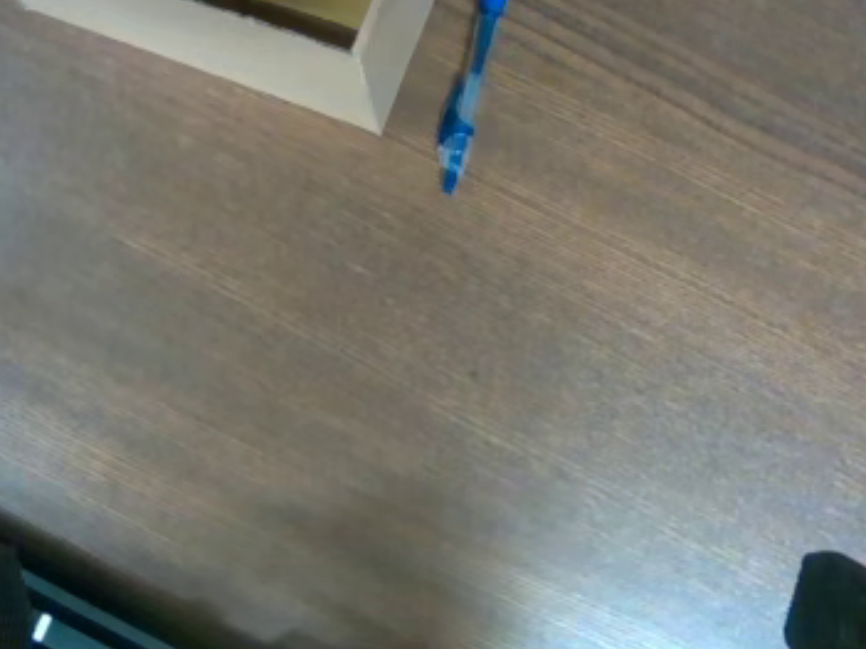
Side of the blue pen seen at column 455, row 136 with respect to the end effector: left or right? right
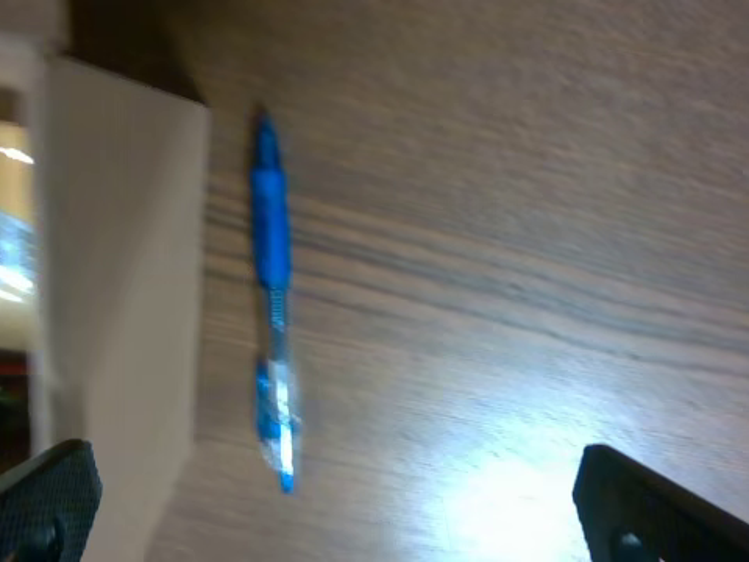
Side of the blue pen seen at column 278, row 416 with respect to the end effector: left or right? left
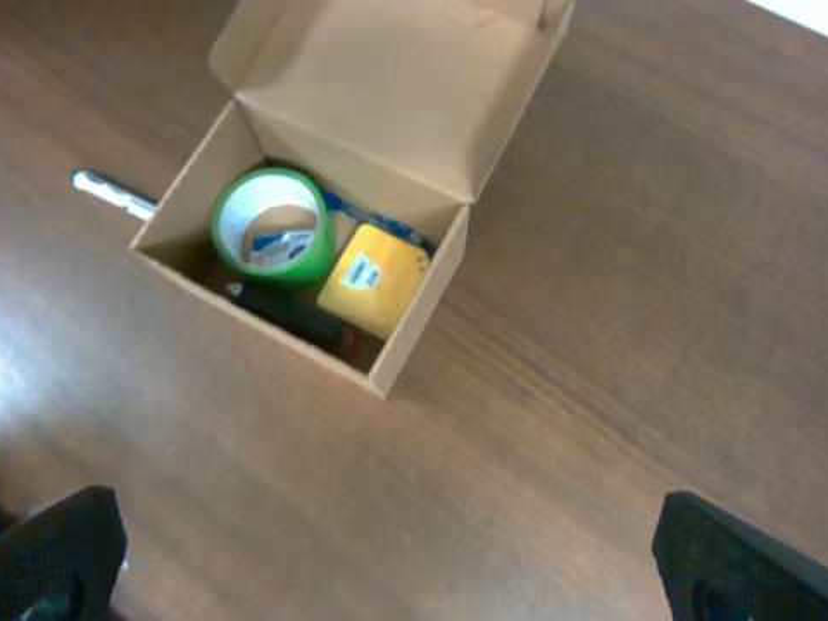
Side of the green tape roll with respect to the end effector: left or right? left
